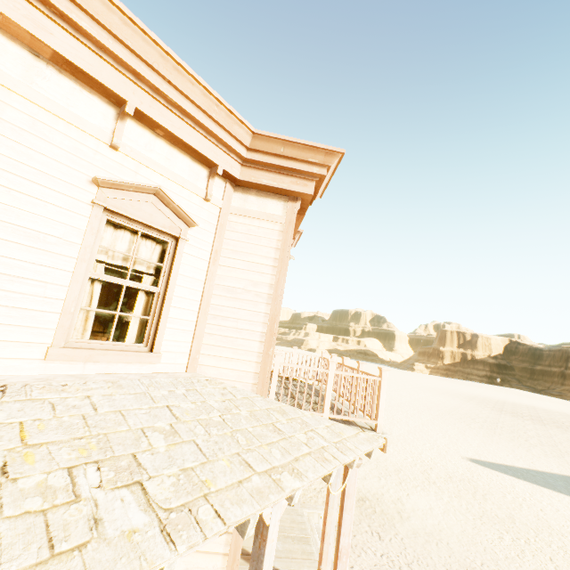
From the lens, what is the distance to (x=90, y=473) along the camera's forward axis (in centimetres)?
209

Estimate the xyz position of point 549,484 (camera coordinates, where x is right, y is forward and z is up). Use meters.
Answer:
(12.35, 13.29, -9.28)

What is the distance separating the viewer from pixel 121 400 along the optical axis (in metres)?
3.08

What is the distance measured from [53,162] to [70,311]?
1623 mm

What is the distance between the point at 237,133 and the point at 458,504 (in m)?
13.3

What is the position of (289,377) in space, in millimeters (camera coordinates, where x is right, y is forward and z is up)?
(124, 8844, -2860)

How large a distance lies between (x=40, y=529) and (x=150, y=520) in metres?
0.60

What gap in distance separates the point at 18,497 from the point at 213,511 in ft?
4.05

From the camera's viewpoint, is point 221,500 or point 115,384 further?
point 115,384

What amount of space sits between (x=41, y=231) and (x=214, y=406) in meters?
2.78

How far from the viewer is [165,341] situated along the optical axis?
13.4 ft

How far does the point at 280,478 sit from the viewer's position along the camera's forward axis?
2.78 metres

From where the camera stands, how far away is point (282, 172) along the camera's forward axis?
4.90m

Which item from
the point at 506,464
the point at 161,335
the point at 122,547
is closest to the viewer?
the point at 122,547

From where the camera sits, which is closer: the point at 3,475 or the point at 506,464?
the point at 3,475

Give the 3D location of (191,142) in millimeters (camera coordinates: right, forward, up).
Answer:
(-1348, 4129, 2071)

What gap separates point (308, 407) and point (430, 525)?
6.61 meters

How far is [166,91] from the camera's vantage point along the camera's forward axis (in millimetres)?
3666

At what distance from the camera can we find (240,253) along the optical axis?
4.85 metres

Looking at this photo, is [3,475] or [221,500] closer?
[3,475]

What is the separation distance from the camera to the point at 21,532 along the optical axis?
158 centimetres

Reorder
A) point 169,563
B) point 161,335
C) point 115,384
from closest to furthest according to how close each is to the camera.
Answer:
point 169,563 < point 115,384 < point 161,335

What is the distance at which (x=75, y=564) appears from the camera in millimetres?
1528
